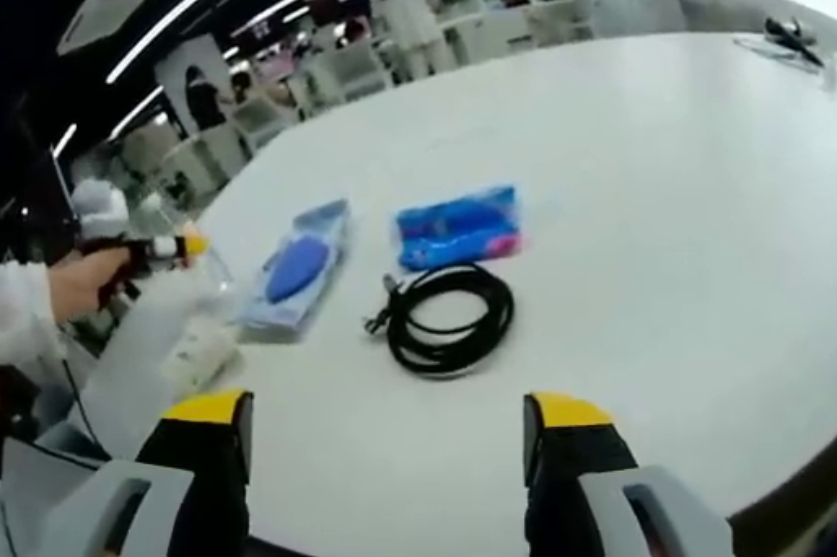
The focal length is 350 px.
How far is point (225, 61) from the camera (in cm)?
471.5
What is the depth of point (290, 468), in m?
0.220
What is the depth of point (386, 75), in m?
2.671
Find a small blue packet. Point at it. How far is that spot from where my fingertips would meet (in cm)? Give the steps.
Where the fingertips would meet: at (408, 373), depth ≈ 12.8 cm
Small blue packet: at (469, 228), depth ≈ 35.5 cm
Forward = object depth - fingertip depth = 35.5 - 12.8 = 22.7 cm
Right of the fingertips ≈ 8.3 cm
Down from the fingertips ≈ -6.0 cm
Distance = √(forward² + right² + down²) = √(22.7² + 8.3² + (-6.0)²) = 24.9 cm
